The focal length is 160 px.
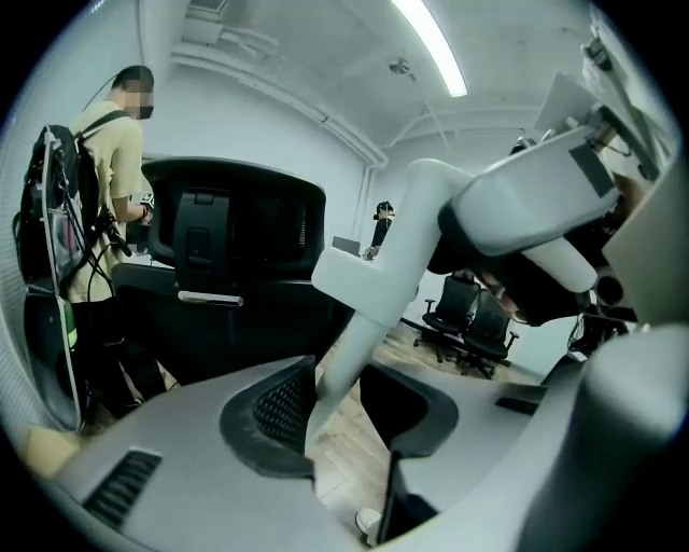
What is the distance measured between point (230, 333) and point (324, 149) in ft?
9.040

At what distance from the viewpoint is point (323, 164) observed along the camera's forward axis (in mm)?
2184

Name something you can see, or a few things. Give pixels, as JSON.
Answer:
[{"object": "white handle", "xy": [371, 314]}]

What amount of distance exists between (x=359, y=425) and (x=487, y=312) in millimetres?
1757

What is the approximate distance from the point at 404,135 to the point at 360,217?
1822 millimetres

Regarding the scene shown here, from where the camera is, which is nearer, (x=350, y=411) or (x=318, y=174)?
(x=350, y=411)

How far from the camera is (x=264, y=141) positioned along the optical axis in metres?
1.550

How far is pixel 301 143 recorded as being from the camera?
1863 millimetres

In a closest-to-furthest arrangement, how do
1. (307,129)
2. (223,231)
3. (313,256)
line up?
(223,231), (313,256), (307,129)

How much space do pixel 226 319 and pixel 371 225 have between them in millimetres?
3028

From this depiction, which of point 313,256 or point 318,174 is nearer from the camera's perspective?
point 313,256

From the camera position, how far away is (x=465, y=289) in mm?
1923

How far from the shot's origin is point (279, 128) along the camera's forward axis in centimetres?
159.1

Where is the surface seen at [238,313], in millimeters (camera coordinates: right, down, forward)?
(-163, 59, 230)

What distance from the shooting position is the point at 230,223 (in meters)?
0.152

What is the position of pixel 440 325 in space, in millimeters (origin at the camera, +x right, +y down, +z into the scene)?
(1182, 586, 1712)

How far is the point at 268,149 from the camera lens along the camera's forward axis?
63.80 inches

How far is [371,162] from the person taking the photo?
2.673 meters
